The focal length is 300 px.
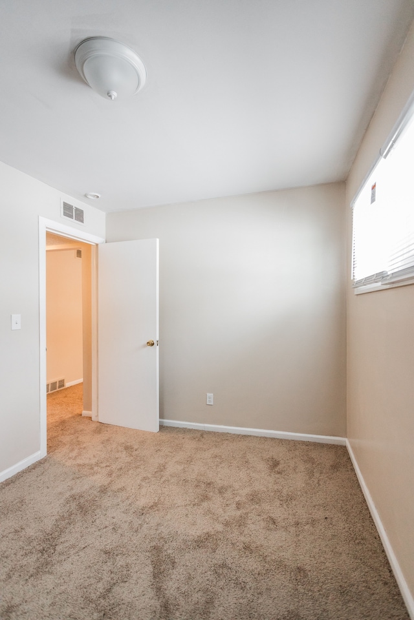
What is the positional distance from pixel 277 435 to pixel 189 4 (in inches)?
122

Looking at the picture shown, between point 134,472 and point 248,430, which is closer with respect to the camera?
point 134,472

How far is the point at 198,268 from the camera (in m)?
3.19

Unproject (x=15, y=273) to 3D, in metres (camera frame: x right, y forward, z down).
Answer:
(-1.55, 2.43, -0.30)

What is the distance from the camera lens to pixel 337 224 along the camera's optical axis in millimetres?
2783

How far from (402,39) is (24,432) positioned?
3409 mm

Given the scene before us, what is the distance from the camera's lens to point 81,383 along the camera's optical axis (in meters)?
5.25

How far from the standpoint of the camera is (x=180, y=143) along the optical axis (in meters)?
2.07

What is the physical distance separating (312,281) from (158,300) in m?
1.55

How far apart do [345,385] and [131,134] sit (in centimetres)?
268

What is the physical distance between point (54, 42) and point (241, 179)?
1.71 metres

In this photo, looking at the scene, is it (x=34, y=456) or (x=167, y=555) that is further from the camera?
(x=34, y=456)

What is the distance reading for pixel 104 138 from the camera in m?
2.00

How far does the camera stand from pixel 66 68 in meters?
1.39

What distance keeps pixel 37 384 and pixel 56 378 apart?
2.39 meters

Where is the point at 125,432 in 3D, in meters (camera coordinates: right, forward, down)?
(-0.85, 3.13, 1.28)

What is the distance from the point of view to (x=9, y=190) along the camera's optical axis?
2365mm

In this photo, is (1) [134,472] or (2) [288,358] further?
(2) [288,358]

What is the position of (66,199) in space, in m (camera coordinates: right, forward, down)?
(-1.38, 2.96, -1.09)

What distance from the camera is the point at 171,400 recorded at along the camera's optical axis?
131 inches

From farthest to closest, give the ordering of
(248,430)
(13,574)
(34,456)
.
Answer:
(248,430) → (34,456) → (13,574)

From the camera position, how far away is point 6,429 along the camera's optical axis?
2.34 meters

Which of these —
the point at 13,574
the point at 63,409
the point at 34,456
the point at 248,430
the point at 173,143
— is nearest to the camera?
the point at 13,574
